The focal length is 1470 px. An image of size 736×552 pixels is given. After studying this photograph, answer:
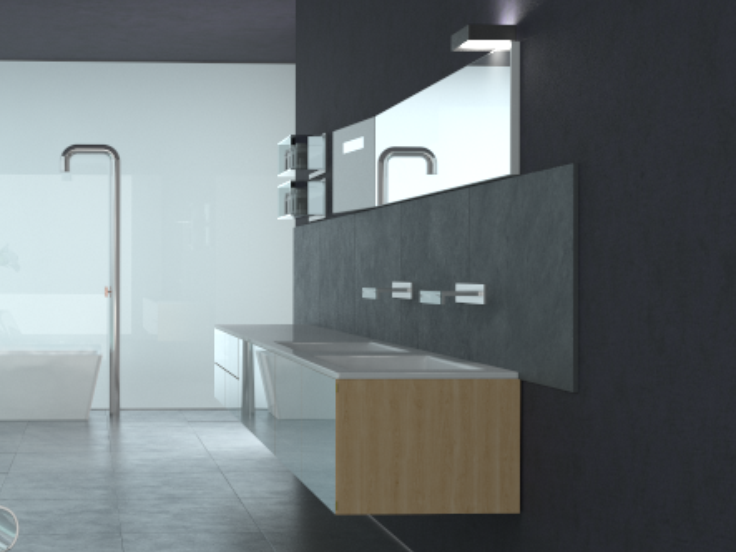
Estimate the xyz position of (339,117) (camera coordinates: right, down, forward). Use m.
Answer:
(-0.20, -1.09, 10.14)

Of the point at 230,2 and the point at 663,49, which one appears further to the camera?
the point at 230,2

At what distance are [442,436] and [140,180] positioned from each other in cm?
1045

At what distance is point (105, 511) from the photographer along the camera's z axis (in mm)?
8983

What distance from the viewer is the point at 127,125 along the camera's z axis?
15.8m

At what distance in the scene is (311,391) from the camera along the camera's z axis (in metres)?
6.41

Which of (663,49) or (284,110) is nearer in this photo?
(663,49)

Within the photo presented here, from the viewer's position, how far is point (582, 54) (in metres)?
5.26

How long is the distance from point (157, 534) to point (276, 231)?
8114mm

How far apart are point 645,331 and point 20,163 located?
1189 centimetres

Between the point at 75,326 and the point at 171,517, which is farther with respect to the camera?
the point at 75,326

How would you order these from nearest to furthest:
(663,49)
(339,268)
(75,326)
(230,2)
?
(663,49), (339,268), (230,2), (75,326)

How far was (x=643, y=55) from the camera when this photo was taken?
4701 mm

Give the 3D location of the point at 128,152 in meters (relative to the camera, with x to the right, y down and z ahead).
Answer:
(-2.59, -1.34, 15.80)

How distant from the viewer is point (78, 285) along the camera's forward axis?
15.7 metres

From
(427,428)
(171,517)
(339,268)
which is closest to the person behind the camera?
(427,428)

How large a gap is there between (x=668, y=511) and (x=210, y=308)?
38.6 ft

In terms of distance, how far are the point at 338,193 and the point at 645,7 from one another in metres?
4.92

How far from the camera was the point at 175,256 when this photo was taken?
15893 mm

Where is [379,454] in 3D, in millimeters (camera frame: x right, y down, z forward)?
(42, 700, 5829)

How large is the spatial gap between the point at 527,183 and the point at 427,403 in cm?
94

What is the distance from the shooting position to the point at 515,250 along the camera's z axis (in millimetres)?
5971

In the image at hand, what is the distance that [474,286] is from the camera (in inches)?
258
